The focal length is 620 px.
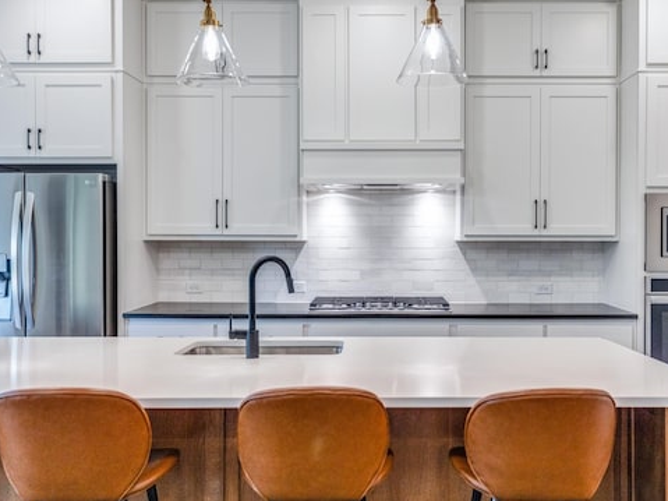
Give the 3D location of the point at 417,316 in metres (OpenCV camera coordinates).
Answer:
(0.49, 0.38, 3.61)

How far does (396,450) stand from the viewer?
6.74 feet

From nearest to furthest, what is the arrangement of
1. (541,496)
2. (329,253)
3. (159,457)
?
(541,496) → (159,457) → (329,253)

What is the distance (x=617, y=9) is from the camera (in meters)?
3.87

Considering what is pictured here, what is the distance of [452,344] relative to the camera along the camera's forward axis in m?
2.50

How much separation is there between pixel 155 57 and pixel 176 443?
2.80 m

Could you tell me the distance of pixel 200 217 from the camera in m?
4.07

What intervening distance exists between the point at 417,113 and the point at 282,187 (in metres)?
0.98

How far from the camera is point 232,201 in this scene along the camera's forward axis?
4.06 m

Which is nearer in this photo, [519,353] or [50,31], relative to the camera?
[519,353]

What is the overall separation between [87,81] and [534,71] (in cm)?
275

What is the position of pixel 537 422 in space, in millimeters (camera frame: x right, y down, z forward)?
(518, 437, 1555)

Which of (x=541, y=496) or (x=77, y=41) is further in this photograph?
(x=77, y=41)

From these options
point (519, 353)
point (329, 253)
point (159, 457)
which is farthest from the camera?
point (329, 253)

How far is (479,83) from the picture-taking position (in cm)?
393

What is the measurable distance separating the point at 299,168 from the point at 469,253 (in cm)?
131

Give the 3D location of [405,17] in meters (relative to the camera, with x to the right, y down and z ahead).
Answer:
(0.44, -1.44, 3.85)

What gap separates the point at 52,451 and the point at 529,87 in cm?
337

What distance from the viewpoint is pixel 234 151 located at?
406 centimetres

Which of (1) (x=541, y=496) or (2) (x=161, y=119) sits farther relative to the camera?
(2) (x=161, y=119)

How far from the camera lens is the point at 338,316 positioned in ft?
12.0

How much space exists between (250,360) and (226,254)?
224 cm

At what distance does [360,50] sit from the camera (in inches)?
152
